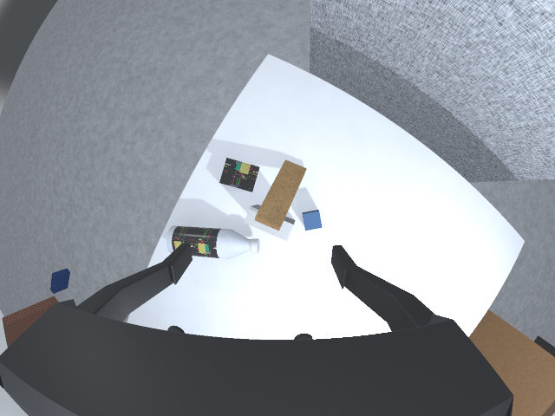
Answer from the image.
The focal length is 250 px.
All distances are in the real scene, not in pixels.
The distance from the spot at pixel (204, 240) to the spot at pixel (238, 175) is 15.9 cm.
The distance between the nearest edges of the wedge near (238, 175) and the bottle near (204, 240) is 9.1 cm.
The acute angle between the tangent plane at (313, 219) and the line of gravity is 90°.
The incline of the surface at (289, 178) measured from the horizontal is 36°.
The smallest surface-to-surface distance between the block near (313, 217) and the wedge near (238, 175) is 11.8 cm.
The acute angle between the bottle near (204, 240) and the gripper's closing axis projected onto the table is 1°.
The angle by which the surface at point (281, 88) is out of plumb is 90°.
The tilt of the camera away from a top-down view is 7°.
